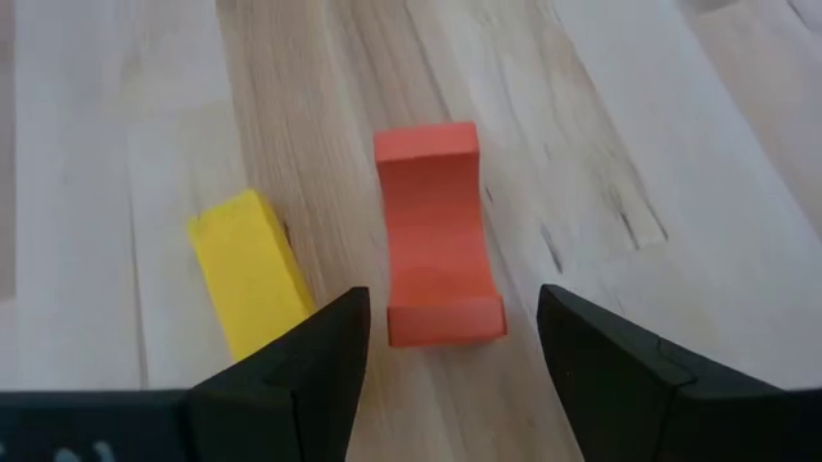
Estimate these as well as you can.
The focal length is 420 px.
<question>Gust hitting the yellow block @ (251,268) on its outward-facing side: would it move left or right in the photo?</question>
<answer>Right</answer>
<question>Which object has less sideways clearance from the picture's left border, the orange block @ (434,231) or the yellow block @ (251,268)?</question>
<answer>The yellow block</answer>
